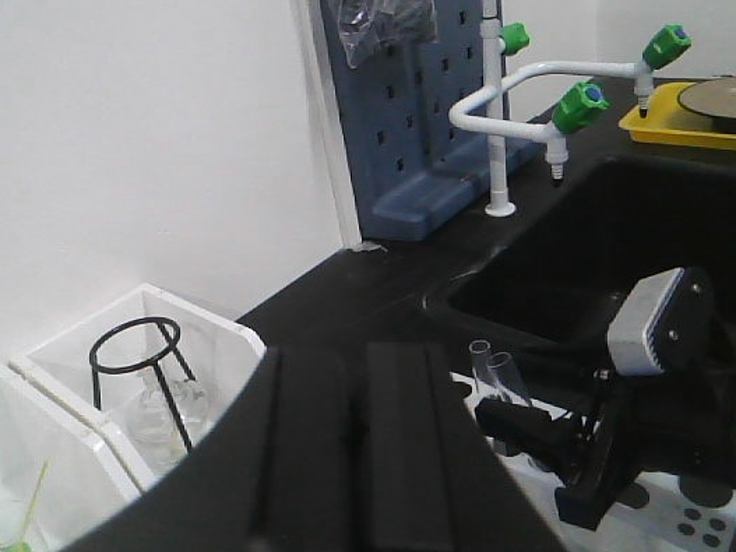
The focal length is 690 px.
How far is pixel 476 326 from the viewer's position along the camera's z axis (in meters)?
0.81

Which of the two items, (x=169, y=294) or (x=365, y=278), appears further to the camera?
(x=365, y=278)

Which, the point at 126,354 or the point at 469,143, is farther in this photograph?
the point at 469,143

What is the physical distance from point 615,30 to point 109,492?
1370 millimetres

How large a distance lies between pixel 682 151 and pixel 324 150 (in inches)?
23.49

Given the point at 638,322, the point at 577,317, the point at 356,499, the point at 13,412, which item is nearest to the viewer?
the point at 356,499

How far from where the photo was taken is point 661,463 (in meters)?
0.41

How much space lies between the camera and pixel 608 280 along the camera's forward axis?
1.19m

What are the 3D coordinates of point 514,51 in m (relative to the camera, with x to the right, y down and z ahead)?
(0.203, -0.311, 0.936)

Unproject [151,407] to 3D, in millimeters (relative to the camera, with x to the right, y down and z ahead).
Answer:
(-197, 119, 637)

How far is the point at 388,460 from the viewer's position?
86 millimetres

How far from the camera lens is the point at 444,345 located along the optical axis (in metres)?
0.79

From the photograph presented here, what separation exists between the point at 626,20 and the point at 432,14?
74.2 centimetres

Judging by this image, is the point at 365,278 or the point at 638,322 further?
the point at 365,278

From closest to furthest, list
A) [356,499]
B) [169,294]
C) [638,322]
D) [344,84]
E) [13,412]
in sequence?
[356,499] → [638,322] → [13,412] → [169,294] → [344,84]

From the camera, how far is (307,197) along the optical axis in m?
0.93

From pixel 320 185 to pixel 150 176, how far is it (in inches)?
10.58

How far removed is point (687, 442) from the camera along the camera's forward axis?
1.296 feet

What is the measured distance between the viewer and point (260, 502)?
0.257ft

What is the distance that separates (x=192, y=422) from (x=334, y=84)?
473 millimetres

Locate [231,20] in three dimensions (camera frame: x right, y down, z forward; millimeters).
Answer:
(-156, -292, 766)

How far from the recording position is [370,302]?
2.900ft

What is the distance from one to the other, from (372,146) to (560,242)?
326mm
